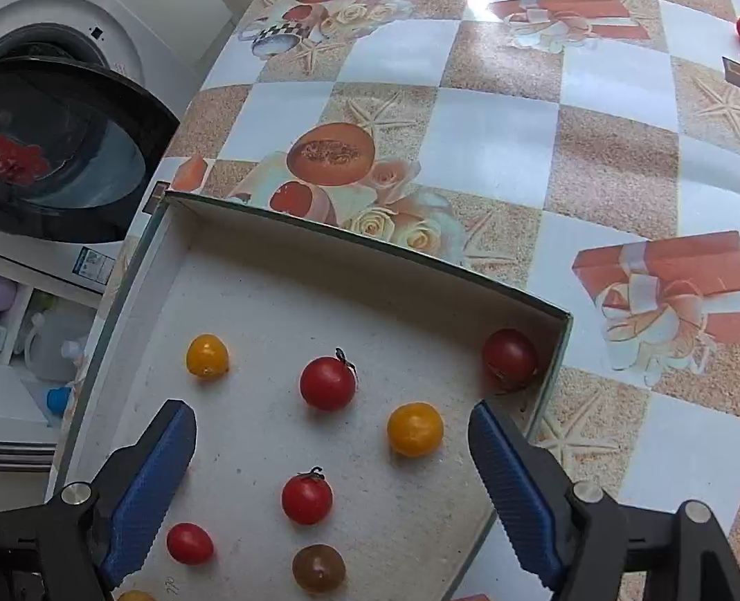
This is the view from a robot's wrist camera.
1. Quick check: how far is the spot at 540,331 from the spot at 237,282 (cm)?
15.3
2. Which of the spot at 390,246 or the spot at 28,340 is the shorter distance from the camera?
spot at 390,246
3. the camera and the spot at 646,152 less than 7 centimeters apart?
No
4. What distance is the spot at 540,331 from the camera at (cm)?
15.2
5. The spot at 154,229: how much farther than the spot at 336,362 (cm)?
4.0
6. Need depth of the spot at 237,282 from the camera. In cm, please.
22.0
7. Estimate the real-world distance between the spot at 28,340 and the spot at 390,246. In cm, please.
98.9
